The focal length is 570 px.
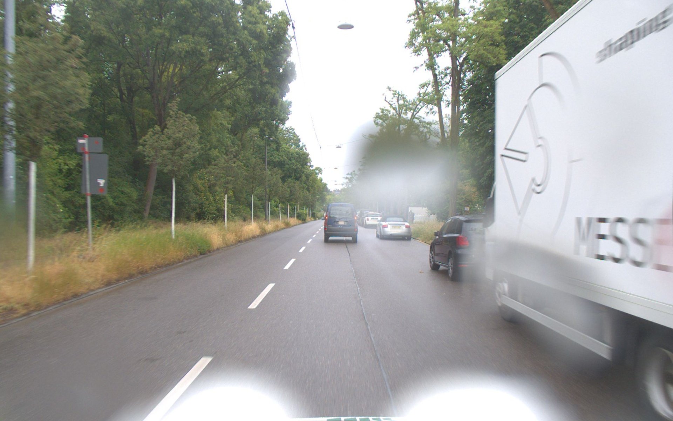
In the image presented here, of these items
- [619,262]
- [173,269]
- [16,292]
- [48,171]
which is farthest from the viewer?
[48,171]

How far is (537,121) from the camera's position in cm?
625

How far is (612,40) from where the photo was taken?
4563 mm

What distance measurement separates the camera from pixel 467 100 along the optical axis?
3228cm

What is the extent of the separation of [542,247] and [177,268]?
1142 cm

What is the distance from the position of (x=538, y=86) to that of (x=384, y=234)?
25.7m

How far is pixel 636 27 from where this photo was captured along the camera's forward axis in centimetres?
424

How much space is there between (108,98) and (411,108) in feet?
78.3

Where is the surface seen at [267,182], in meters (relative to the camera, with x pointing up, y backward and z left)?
(1.86, -45.36, 5.93)

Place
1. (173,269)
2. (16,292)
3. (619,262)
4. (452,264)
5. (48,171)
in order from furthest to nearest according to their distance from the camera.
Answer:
(48,171) > (173,269) > (452,264) > (16,292) > (619,262)

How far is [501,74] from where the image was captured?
24.8 feet

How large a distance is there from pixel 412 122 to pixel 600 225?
42.6 metres

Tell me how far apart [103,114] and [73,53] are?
1209 inches

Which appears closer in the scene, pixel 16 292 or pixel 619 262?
pixel 619 262

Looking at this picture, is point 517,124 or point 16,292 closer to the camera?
point 517,124

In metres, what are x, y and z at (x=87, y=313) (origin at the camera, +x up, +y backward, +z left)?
(-1.58, -8.84, 3.98)

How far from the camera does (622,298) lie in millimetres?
4338

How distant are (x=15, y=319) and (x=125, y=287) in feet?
12.5

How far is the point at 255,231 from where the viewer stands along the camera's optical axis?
32674 mm

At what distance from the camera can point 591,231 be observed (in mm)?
4904

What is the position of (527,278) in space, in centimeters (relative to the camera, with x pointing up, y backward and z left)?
(-82, -684, -224)

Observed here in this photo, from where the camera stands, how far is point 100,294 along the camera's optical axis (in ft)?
35.0

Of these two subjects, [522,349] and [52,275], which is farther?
[52,275]
